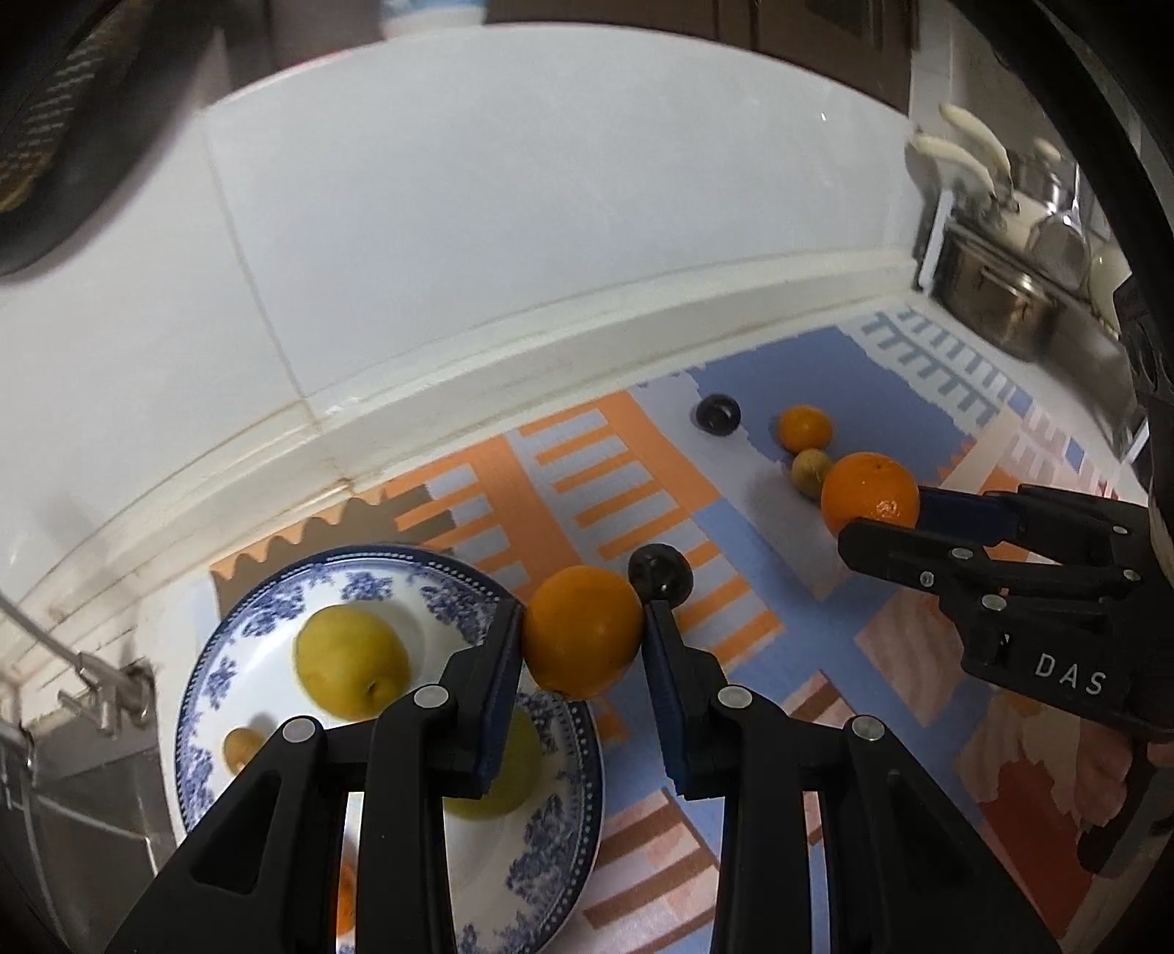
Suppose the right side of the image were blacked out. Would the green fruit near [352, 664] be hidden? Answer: no
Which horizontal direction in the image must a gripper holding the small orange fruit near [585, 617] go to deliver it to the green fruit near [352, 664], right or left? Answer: left
